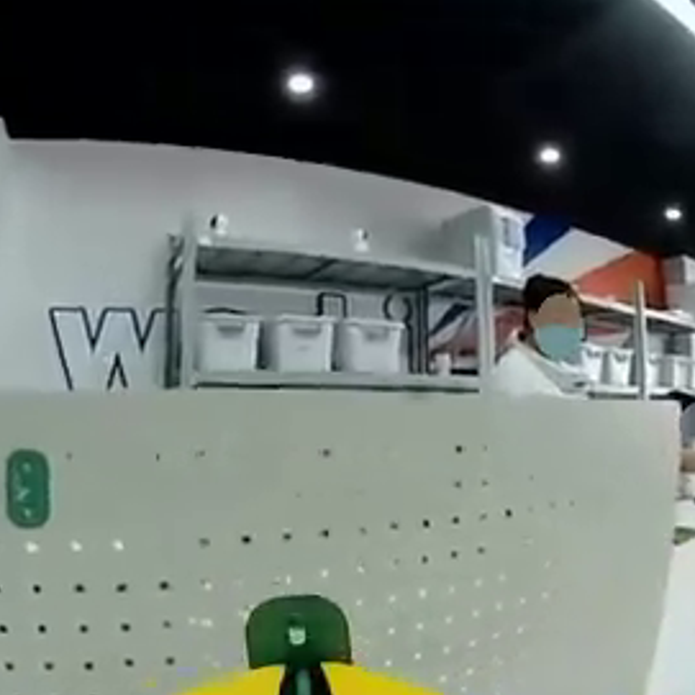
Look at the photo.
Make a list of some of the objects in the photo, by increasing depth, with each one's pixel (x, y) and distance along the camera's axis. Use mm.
- white storage bin: [229, 342], 2245 mm
- white storage bin: [303, 344], 2342 mm
- white storage bin: [360, 344], 2396 mm
- metal shelf: [229, 260], 2422 mm
- white storage bin: [619, 362], 3105 mm

